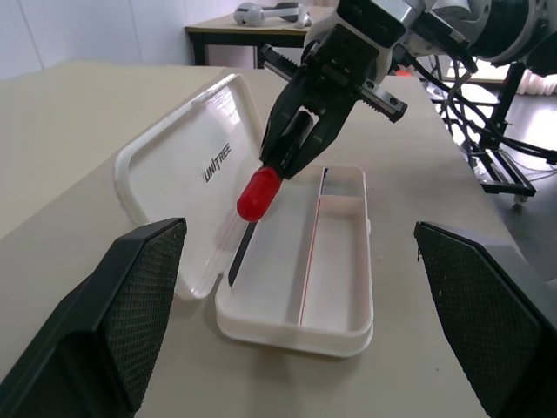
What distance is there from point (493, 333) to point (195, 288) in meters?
0.152

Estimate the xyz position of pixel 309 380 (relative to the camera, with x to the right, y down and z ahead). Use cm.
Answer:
(1.5, 8.0, 16.2)

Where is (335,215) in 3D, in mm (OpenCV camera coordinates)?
(46, 3, 274)

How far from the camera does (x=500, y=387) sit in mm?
64

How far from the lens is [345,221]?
0.269 meters

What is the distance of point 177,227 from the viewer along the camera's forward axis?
9.7cm

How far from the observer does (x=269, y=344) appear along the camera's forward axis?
0.587ft

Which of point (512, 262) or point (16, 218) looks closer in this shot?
point (512, 262)

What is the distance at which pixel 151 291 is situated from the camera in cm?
7.6

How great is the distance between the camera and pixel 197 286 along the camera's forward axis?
19.1cm

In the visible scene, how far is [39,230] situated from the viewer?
0.276 metres

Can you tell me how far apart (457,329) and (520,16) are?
0.316 m

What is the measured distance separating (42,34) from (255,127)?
0.743 metres

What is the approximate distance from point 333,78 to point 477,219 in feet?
0.558

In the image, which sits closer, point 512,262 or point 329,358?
point 512,262

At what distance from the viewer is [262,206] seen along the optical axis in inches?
7.56

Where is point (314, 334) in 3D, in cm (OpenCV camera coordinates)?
(1.9, 6.4, 17.7)

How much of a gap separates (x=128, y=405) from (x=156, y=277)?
26 mm

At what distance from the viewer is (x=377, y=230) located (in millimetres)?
263

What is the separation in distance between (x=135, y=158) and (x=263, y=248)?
0.110 m

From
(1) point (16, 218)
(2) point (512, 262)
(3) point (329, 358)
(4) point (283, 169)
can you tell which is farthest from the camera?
(1) point (16, 218)

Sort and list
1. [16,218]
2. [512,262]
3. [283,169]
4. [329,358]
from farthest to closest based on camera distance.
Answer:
[16,218]
[283,169]
[329,358]
[512,262]

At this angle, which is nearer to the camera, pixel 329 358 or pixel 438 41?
pixel 329 358
